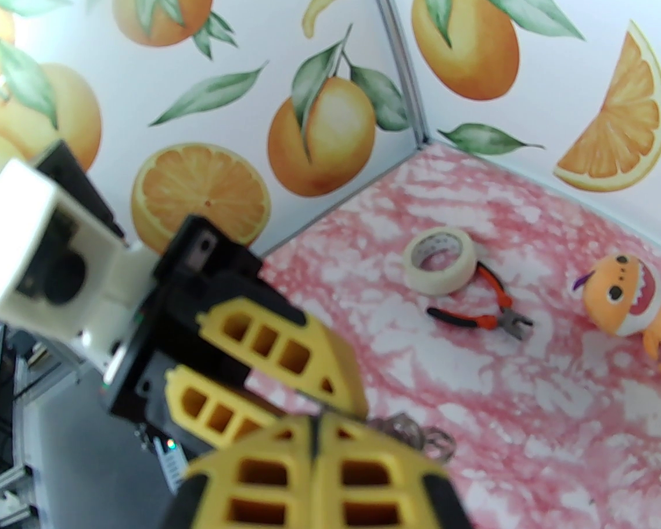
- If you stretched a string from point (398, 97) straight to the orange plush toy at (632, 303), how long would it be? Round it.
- 71 cm
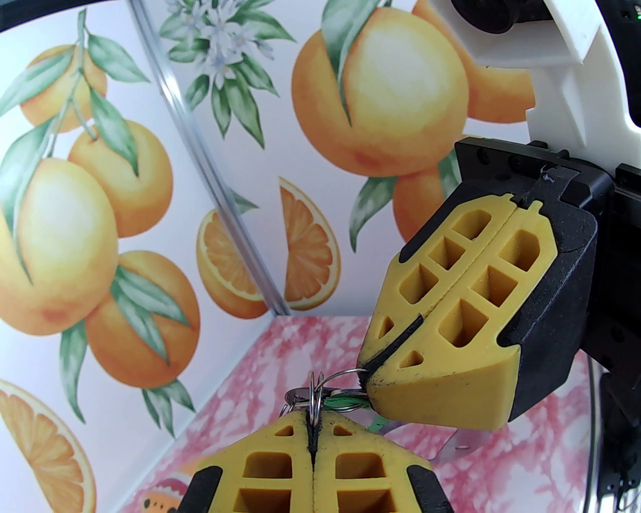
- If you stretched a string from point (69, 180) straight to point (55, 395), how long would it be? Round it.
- 38 cm
